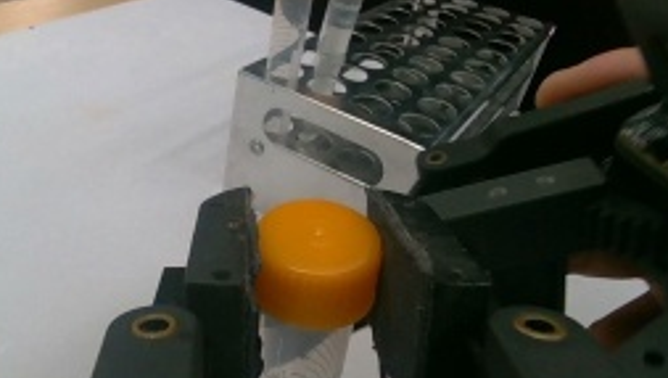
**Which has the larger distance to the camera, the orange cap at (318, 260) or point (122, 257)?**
point (122, 257)

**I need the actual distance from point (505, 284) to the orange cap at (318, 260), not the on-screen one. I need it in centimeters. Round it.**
7 centimeters

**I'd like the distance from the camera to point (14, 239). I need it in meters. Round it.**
0.25 meters

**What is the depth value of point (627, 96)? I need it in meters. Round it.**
0.15 meters

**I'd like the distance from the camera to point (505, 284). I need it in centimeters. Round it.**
15 centimeters

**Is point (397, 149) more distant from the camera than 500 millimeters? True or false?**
false

